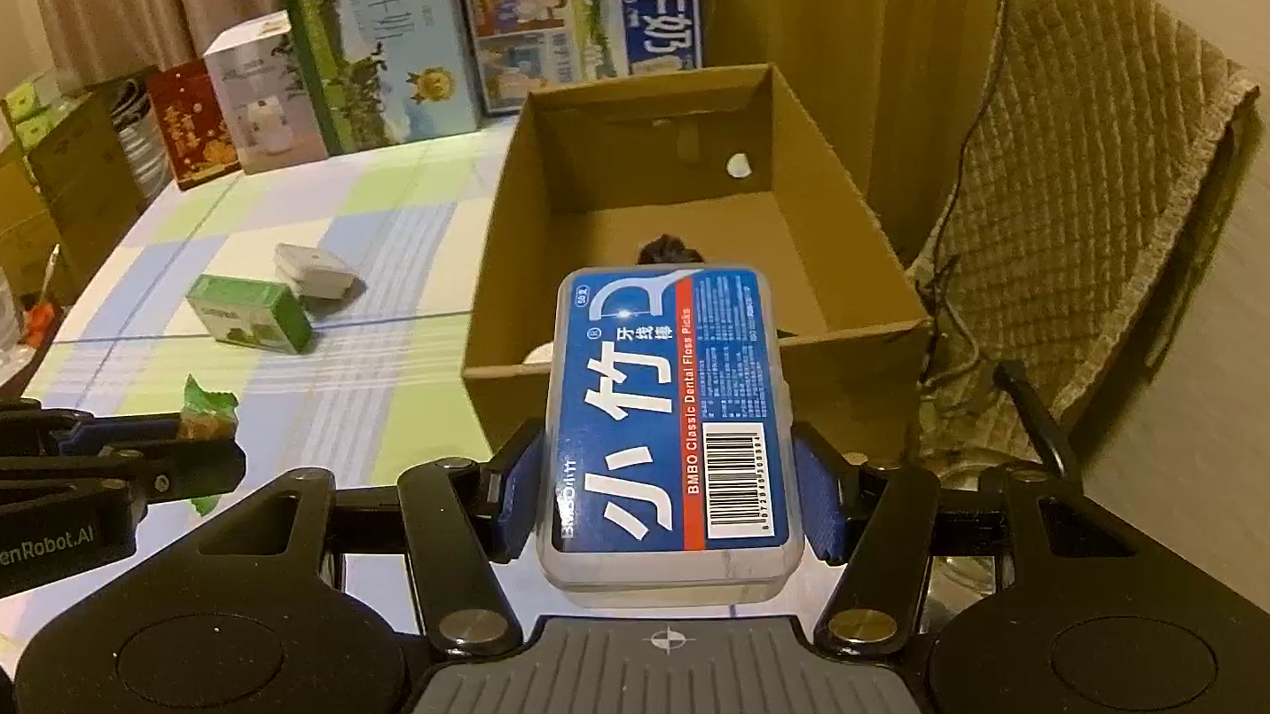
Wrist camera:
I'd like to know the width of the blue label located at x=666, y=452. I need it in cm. About 4.3 centimeters.
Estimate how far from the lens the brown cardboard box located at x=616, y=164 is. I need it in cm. About 58.2 centimeters.
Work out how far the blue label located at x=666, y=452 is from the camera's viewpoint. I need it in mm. About 124 millimeters.
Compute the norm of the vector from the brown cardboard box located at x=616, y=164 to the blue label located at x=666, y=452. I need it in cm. About 47.9 centimeters.
